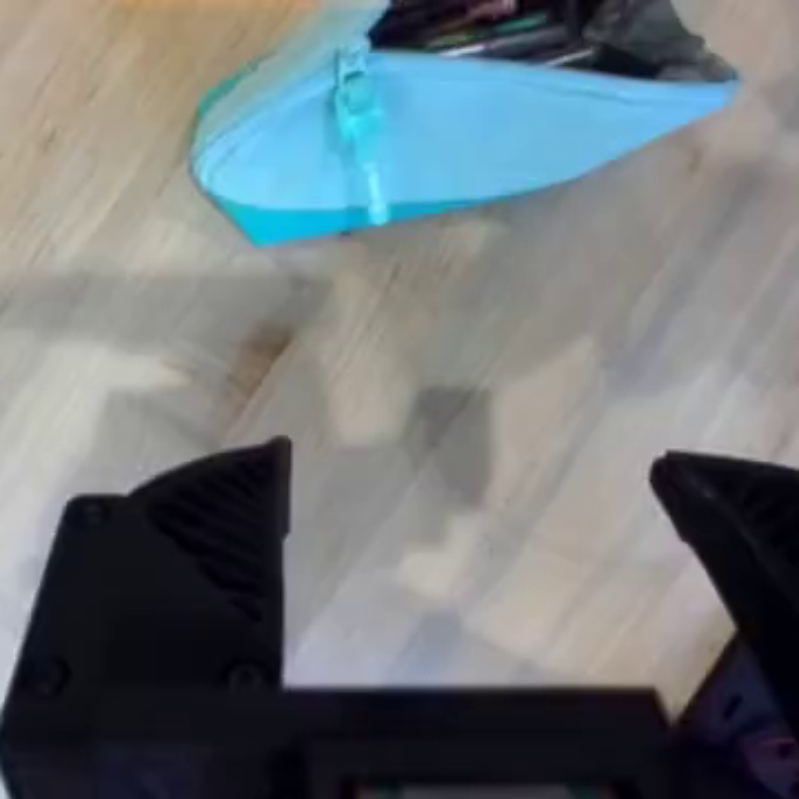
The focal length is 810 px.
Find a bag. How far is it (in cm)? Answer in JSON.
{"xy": [358, 134], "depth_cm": 31.4}
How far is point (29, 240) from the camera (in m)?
0.375
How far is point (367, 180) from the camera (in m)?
0.340
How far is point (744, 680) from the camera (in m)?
0.424
